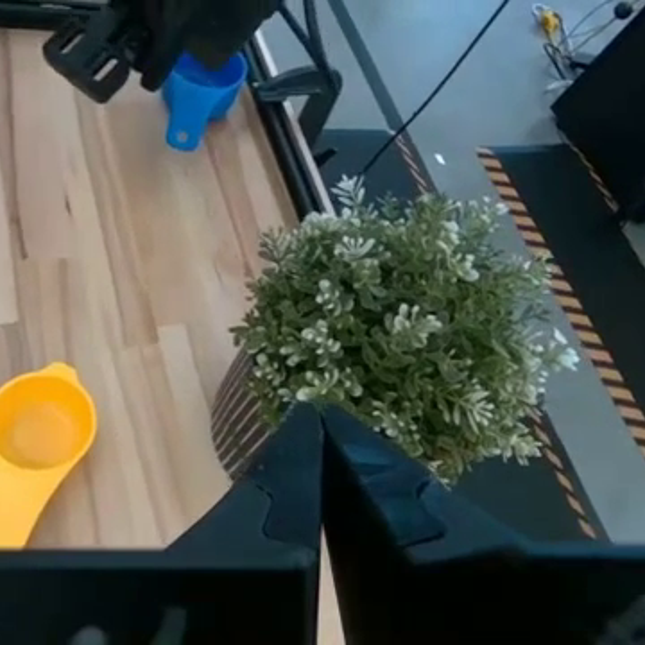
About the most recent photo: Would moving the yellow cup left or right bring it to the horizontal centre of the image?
Right.

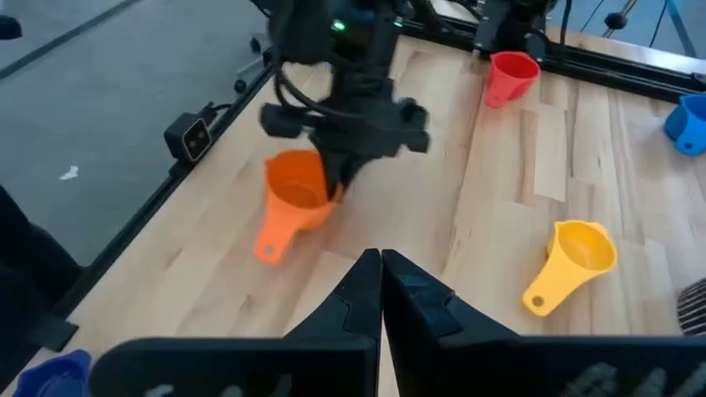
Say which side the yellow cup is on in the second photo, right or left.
Right.

